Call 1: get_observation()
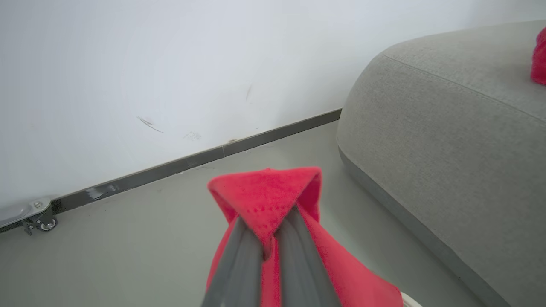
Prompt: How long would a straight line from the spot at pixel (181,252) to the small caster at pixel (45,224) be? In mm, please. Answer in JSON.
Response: {"result_mm": 379}

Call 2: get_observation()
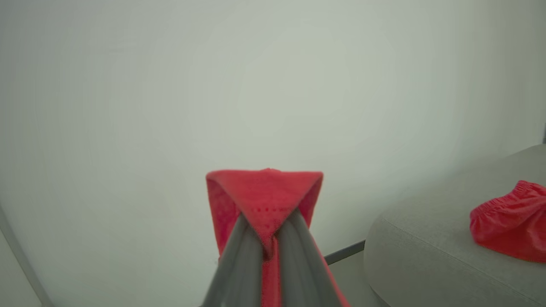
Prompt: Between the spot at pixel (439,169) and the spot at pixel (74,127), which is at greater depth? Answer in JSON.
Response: {"result": "spot at pixel (439,169)"}

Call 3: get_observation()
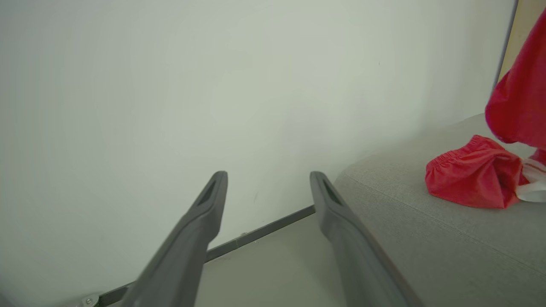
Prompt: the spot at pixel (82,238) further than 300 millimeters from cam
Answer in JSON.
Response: {"result": true}

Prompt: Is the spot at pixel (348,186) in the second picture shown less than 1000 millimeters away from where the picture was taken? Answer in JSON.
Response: {"result": true}

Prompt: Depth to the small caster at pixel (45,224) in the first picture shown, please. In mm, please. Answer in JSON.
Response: {"result_mm": 501}

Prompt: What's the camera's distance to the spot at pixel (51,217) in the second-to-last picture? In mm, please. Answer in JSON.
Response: {"result_mm": 557}

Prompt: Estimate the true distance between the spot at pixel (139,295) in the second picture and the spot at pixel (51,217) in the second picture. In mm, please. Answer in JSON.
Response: {"result_mm": 364}

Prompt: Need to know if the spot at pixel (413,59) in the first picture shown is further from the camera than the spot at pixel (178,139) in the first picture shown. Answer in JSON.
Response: {"result": false}

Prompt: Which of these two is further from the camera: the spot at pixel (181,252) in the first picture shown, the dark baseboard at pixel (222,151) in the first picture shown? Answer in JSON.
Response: {"result": "dark baseboard at pixel (222,151) in the first picture shown"}

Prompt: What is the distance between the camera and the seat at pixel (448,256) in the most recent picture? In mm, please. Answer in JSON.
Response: {"result_mm": 374}

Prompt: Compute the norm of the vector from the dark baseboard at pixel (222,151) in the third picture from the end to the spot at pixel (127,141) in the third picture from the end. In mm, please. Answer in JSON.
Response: {"result_mm": 266}

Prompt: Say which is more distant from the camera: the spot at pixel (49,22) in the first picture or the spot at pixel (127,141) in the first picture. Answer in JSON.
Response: {"result": "spot at pixel (127,141) in the first picture"}

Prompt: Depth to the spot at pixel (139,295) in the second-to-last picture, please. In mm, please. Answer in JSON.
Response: {"result_mm": 673}

